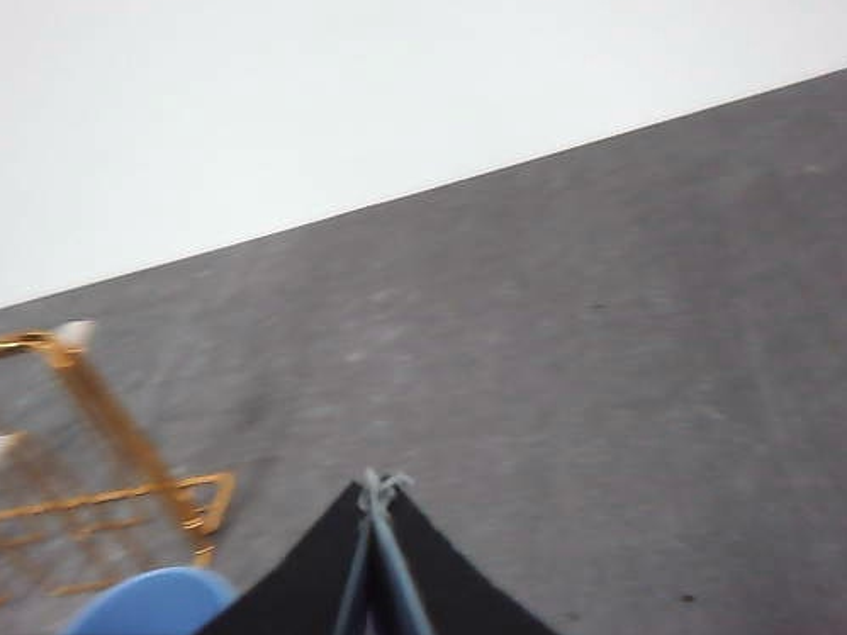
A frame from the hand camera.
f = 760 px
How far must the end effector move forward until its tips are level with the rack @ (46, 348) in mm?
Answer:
235
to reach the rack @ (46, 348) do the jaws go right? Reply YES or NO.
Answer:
NO
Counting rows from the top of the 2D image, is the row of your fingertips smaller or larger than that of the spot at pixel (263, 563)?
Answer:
smaller
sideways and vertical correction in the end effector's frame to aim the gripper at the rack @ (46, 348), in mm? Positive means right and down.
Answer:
-162, 63
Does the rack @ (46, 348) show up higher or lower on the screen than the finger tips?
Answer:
higher
